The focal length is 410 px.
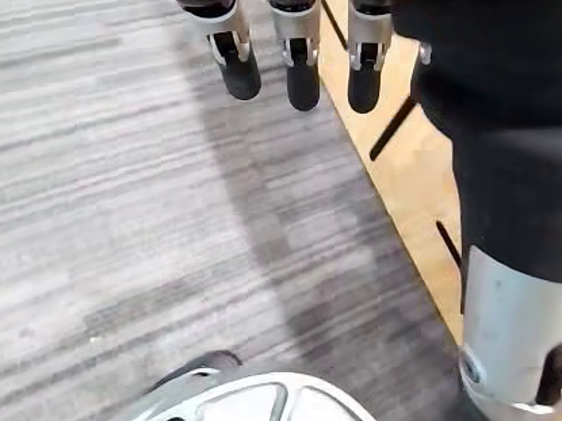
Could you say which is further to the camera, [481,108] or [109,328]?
[109,328]

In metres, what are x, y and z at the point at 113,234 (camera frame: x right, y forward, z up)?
(-0.248, 0.669, -0.037)

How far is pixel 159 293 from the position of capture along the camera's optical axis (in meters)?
0.636

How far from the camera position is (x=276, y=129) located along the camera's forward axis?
74.3cm

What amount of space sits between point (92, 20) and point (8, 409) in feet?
2.112

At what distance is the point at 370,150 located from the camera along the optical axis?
2.140 feet

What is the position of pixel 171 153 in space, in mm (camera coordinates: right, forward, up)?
(-179, 722, 95)

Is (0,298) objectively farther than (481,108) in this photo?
Yes

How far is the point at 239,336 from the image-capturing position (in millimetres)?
612

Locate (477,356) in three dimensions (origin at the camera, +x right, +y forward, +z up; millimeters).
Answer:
(53, 105, -40)

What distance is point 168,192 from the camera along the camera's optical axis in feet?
2.285

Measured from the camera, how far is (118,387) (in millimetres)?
589

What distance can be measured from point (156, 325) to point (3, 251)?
0.795ft

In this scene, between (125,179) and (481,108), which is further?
(125,179)

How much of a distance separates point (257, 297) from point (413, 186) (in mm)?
286

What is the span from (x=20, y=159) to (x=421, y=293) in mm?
663

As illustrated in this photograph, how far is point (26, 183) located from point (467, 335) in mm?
732

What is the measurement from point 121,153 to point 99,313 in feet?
0.839

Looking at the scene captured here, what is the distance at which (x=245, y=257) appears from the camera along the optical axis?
656mm

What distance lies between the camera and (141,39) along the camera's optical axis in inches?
31.64

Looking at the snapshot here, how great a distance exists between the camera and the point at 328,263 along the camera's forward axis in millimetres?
655
